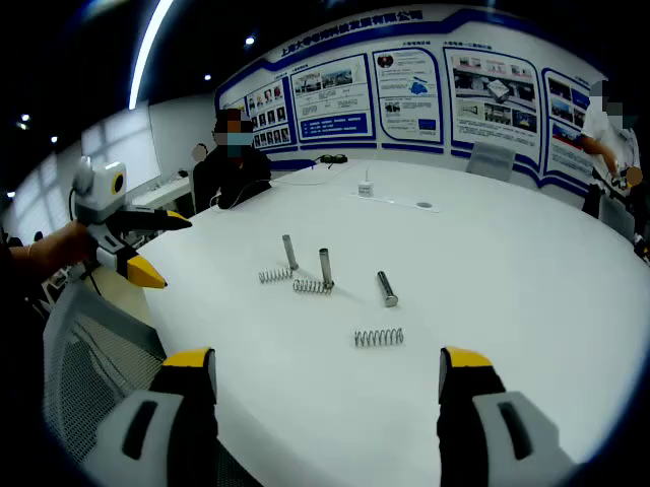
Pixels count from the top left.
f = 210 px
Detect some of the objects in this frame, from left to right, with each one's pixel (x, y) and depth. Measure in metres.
1. metal spring: [284, 273]; 0.330 m
2. metal pin: [293, 263]; 0.332 m
3. metal spring: [307, 286]; 0.296 m
4. metal pin: [328, 282]; 0.288 m
5. metal pin: [390, 299]; 0.246 m
6. metal spring: [394, 336]; 0.213 m
7. gray mesh chair: [489, 160]; 1.217 m

